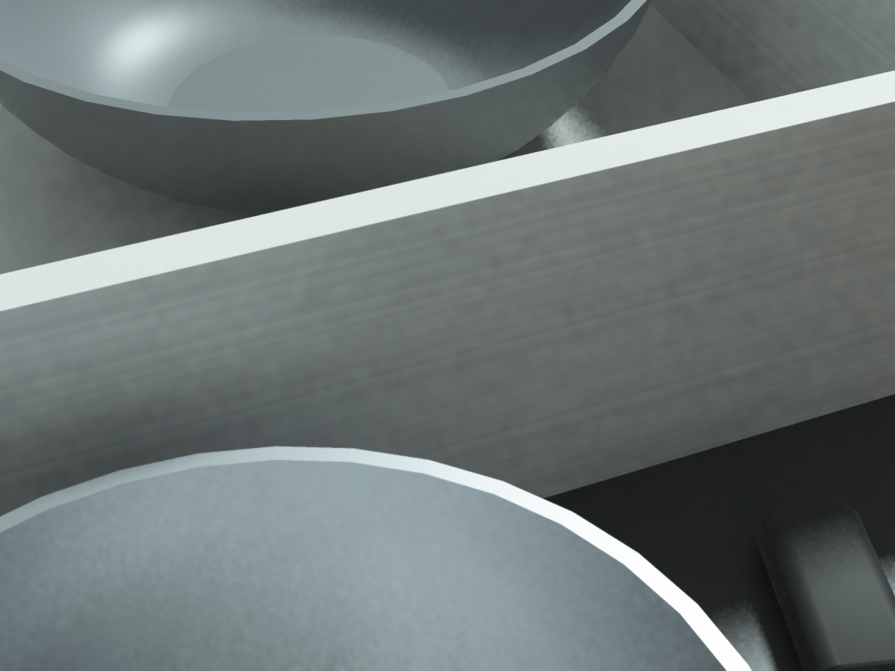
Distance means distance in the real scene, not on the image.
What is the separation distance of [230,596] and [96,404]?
37 millimetres

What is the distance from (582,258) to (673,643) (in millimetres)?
77

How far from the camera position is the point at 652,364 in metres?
0.298

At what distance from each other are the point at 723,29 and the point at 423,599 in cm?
22.5

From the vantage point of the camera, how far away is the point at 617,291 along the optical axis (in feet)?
0.925

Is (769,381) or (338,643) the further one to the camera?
(769,381)

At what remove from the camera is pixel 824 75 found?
381 millimetres

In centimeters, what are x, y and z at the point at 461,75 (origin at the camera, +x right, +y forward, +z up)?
(0.4, 41.8, 6.9)

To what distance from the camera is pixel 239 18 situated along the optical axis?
44.0 cm

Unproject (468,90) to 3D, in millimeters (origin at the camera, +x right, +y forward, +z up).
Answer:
(4, 315, 49)

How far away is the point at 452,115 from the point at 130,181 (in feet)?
0.253

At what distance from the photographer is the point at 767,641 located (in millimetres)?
281

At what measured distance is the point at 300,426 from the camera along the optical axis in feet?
0.894

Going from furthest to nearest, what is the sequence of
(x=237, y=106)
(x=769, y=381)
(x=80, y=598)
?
1. (x=237, y=106)
2. (x=769, y=381)
3. (x=80, y=598)

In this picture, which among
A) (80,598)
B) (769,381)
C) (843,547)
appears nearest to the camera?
(80,598)

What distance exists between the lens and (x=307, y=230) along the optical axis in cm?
25.0

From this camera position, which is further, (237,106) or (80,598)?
(237,106)

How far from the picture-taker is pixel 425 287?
264 mm

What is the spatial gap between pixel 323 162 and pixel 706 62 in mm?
153

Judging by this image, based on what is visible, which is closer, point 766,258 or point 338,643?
point 338,643

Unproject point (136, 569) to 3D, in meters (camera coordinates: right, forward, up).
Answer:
(-0.049, 0.247, -0.037)

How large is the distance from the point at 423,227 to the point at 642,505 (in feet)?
0.274

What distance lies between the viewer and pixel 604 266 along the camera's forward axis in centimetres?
27.7
